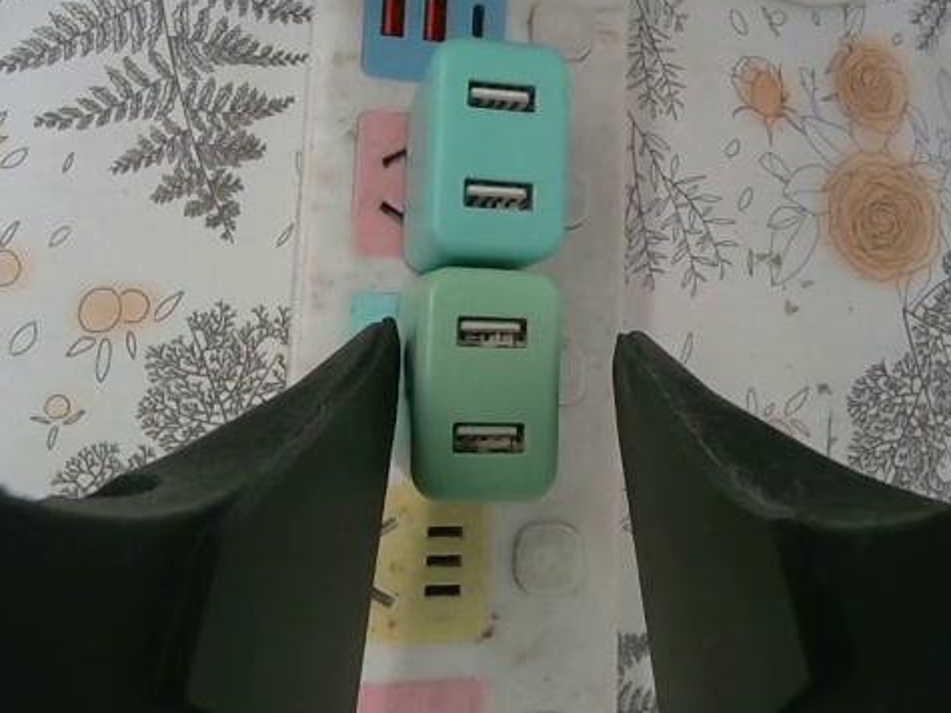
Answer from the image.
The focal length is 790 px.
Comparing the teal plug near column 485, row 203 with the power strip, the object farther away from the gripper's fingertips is the power strip.
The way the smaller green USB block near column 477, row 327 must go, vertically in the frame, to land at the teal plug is up.
